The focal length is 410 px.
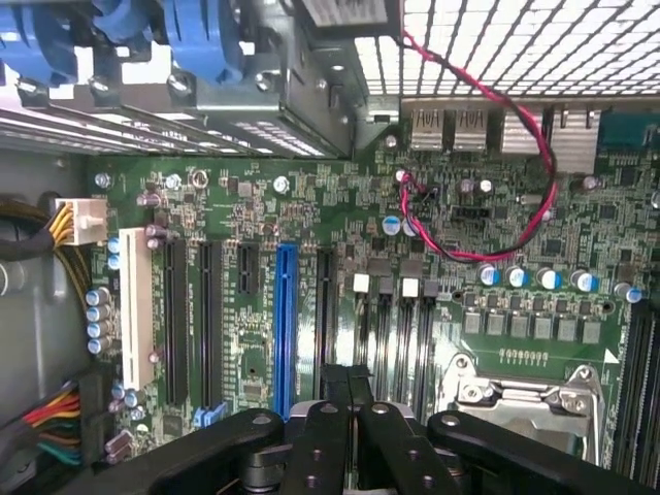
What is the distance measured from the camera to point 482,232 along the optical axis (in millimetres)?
191

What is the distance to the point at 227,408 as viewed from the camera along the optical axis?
0.738 feet

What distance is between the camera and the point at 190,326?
0.222m

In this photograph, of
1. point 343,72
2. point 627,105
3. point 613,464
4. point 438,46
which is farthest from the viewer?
point 613,464

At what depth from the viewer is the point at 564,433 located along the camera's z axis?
7.61 inches

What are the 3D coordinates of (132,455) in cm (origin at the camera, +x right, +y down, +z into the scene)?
(-11.7, 12.1, 23.9)

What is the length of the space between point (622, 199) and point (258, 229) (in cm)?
17.1

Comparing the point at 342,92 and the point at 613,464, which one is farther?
the point at 613,464

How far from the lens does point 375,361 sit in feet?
0.676

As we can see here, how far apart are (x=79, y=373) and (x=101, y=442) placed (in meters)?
0.043

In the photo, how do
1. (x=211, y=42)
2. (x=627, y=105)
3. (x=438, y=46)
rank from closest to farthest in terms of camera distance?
(x=211, y=42) → (x=438, y=46) → (x=627, y=105)

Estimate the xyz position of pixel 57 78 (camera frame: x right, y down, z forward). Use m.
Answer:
(-0.063, -0.040, 0.093)

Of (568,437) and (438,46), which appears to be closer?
(438,46)

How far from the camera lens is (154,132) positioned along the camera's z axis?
0.472ft

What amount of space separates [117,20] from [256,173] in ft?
0.409

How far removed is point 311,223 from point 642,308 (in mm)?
158

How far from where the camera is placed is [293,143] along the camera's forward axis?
150 mm

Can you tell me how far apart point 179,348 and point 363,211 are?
0.124 metres

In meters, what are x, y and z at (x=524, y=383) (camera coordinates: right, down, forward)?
(0.093, 0.063, 0.193)

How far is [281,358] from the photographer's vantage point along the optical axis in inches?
8.25

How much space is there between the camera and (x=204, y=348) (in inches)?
8.68

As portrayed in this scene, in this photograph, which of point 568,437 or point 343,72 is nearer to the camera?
point 343,72

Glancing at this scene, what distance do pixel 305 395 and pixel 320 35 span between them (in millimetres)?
185
